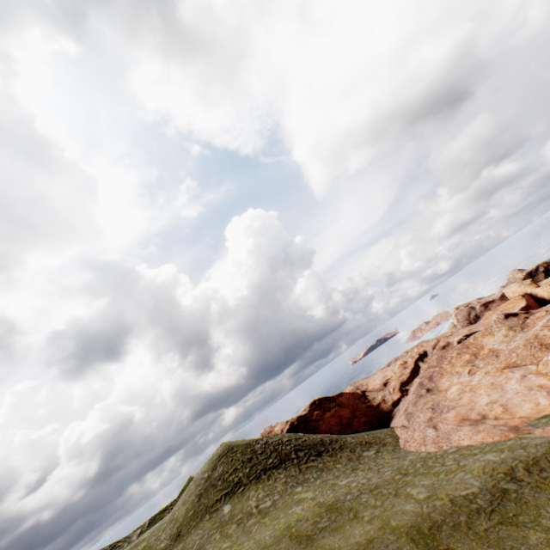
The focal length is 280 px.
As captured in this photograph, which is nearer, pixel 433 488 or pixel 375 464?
pixel 433 488

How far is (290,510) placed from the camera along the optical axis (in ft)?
69.7

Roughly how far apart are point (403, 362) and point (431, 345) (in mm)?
7575

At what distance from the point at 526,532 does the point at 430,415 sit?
20.9 m

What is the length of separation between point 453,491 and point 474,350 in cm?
3699

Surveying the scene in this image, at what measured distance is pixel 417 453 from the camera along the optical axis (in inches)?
980

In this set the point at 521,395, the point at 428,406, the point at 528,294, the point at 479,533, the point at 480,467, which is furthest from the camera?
the point at 528,294

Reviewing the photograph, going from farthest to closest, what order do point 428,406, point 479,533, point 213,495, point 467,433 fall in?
point 428,406, point 213,495, point 467,433, point 479,533

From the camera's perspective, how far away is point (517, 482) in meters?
13.6

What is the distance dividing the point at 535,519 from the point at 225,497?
85.3 feet

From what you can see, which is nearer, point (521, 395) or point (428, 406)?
point (521, 395)

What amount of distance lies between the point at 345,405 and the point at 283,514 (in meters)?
31.3

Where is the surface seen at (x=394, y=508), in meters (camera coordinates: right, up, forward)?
(6.73, -13.10, 15.45)

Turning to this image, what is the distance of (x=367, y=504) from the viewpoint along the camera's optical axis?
685 inches

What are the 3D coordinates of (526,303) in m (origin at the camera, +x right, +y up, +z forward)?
(51.16, -5.86, 55.97)

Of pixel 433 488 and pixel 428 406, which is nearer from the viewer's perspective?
pixel 433 488

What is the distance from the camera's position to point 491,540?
10.9 m

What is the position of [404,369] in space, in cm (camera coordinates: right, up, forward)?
(2898, -2128, 6162)

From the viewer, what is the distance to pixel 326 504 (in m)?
19.5

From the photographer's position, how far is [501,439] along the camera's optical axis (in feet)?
62.8

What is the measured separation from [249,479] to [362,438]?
48.1 ft

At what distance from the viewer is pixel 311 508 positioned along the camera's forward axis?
19641 mm

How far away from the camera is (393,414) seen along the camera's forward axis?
157 feet
